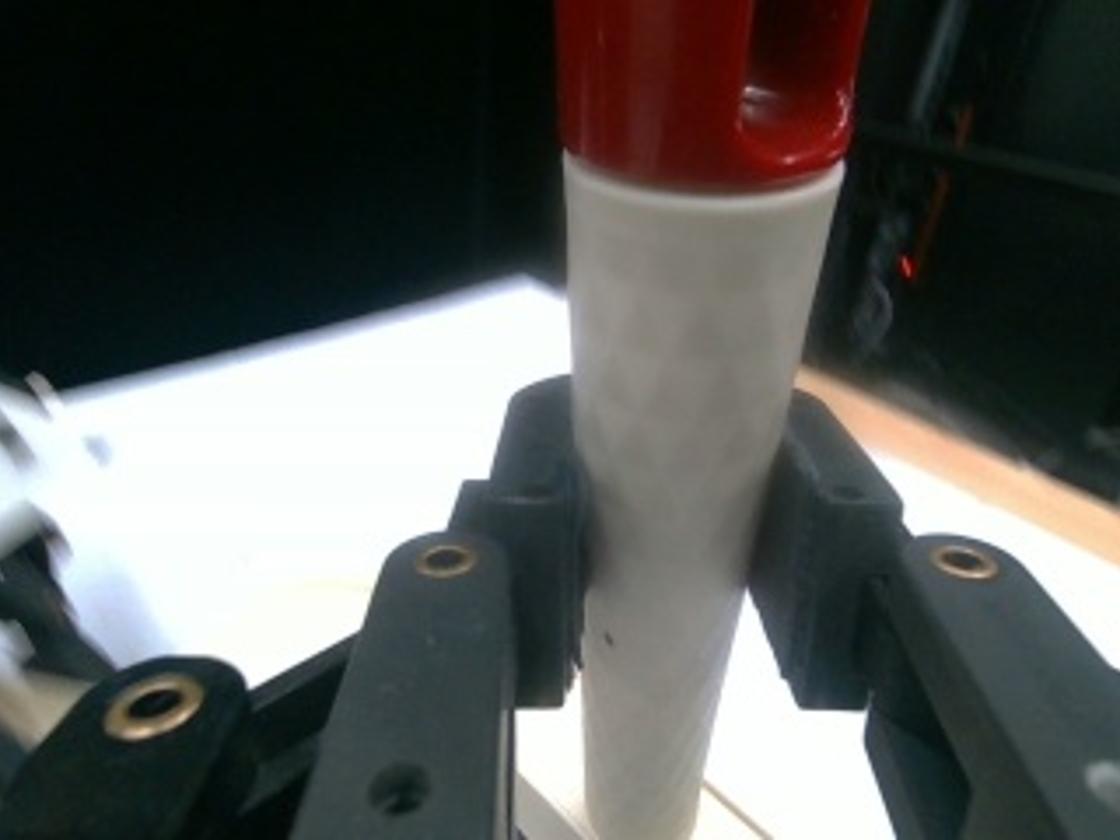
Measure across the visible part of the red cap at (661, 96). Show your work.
Physical size ≈ 2.4 cm
Edge pixels: (558, 96), (852, 96)
Size in the image = 852 − 558 = 294 px
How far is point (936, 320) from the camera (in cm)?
185.9
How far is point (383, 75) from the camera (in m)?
1.103
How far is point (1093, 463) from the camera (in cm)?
157.6
